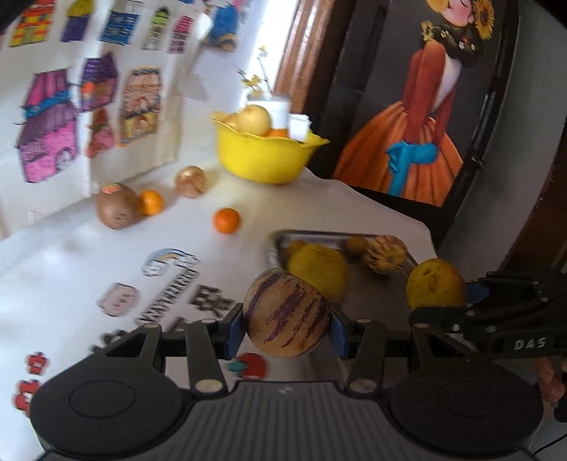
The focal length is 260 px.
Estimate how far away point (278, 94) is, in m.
0.406
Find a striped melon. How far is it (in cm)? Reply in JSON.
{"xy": [286, 314], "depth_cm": 12.4}
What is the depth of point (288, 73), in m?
0.474
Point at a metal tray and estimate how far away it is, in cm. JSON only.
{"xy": [372, 295], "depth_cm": 28.3}
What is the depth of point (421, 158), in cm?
86.8
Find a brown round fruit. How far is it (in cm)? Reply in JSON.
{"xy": [119, 209], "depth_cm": 24.4}
